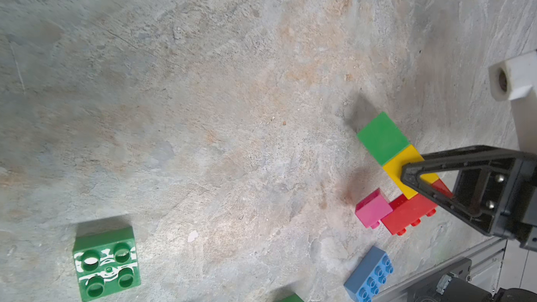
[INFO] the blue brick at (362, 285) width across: 39 mm
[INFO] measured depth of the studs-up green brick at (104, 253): 155 mm
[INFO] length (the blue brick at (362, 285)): 68 mm
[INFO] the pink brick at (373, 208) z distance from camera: 262 mm
